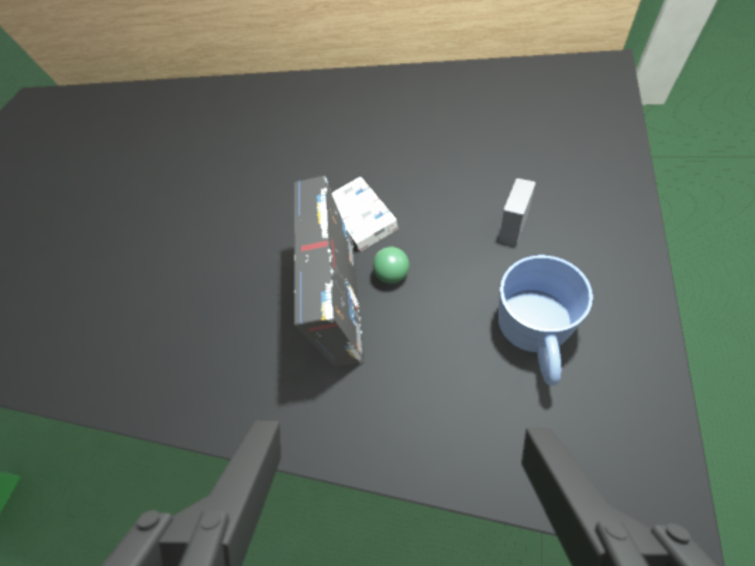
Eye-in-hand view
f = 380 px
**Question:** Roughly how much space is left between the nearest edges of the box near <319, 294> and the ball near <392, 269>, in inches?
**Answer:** 1.0 inches.

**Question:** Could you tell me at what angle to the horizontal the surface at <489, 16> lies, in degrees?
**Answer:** 90°.

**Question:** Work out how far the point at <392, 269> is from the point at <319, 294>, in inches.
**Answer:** 4.8 inches.

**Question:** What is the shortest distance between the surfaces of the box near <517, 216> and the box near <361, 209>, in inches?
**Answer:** 5.0 inches.

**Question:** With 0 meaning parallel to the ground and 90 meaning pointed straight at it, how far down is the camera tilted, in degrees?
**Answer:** 59°.

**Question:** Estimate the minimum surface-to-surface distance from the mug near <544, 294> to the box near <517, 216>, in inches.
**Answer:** 2.2 inches.

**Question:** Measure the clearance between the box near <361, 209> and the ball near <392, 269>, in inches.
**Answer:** 1.3 inches.

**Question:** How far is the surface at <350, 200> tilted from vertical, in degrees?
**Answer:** 90°.

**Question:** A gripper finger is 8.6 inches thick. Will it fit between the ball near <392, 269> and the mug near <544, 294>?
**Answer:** Nope.

